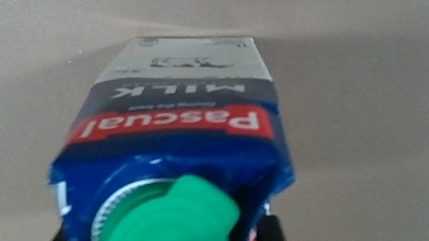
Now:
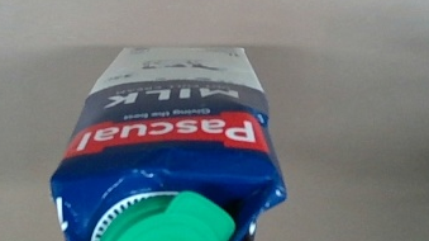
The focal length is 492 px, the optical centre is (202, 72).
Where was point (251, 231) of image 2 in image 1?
on the gripper
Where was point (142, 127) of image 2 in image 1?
moved
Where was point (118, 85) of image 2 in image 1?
moved
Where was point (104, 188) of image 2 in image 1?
moved
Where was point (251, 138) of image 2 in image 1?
moved
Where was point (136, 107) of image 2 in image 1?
moved
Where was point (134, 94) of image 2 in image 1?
moved
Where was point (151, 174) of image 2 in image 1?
moved
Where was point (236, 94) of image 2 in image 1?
moved
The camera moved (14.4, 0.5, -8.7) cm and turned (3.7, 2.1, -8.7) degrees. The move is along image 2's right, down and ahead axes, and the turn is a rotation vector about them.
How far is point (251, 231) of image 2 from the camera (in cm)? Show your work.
In image 1: it moves with the camera, so can't triangulate
Estimated depth ≈ 13.0 cm
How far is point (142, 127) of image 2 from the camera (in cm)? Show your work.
In image 1: it moved, so can't triangulate
Estimated depth ≈ 13.9 cm
